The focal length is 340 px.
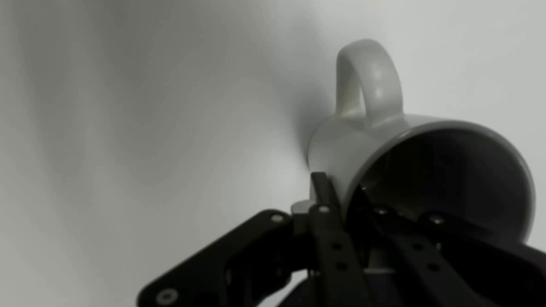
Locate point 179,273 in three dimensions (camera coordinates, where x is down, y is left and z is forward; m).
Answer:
(0.033, 0.026, 0.093)

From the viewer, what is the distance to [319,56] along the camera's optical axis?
0.25 metres

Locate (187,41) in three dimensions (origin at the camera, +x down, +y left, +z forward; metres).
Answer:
(-0.080, 0.061, 0.242)

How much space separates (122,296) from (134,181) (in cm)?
10.5

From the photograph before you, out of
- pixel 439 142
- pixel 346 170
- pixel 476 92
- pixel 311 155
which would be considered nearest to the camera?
pixel 346 170

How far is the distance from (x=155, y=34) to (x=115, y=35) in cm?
2.8

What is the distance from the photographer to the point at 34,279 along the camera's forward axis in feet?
0.91

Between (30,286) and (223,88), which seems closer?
(223,88)

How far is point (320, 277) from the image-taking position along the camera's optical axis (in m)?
0.09

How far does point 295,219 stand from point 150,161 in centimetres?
16.7

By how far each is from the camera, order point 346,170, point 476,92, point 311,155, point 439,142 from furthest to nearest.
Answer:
point 476,92, point 311,155, point 439,142, point 346,170

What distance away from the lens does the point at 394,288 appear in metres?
0.09

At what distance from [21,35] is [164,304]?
0.790 ft

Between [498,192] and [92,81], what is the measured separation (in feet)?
0.85

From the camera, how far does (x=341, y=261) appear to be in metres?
0.09

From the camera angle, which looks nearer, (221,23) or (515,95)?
(221,23)

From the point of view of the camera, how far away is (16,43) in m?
0.23

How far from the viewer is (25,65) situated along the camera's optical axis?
0.24m

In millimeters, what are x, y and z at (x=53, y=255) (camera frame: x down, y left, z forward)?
(83, 178, 273)

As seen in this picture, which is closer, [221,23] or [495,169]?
[495,169]

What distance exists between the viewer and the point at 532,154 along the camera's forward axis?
0.28 metres

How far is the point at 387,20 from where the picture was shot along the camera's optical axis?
0.814ft

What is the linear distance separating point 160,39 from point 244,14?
2.44 inches
